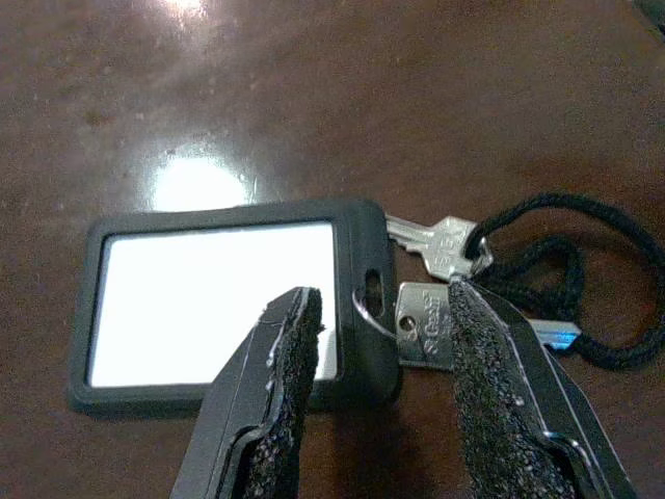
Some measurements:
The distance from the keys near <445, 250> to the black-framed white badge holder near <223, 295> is 7.2 cm.
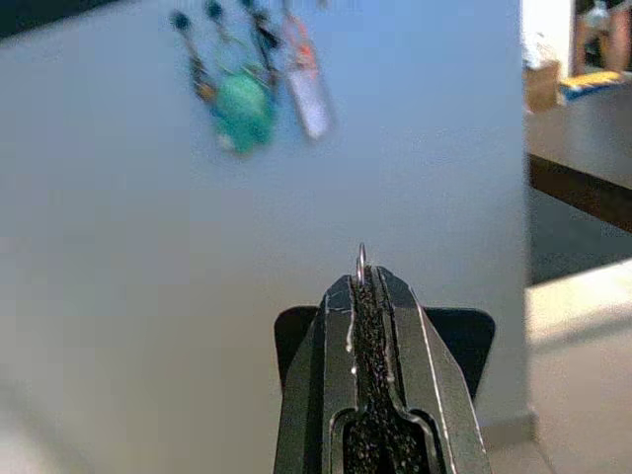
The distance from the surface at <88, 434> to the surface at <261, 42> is 78.3 cm.
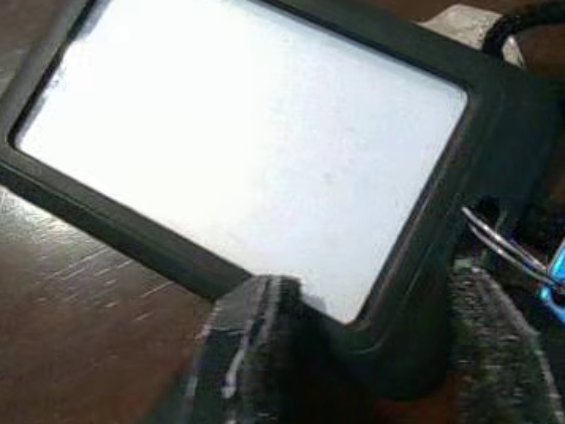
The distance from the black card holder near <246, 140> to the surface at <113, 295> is 4.0 cm.
